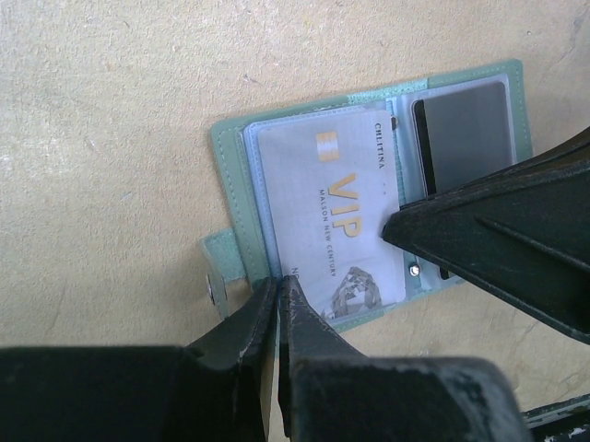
Prompt: how far left or right do the fingers have to go to be in line with the card holder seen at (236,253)
Response: 0.7 in to the left

Prompt: What's the camera's distance to the card holder?
Response: ~5.7 in

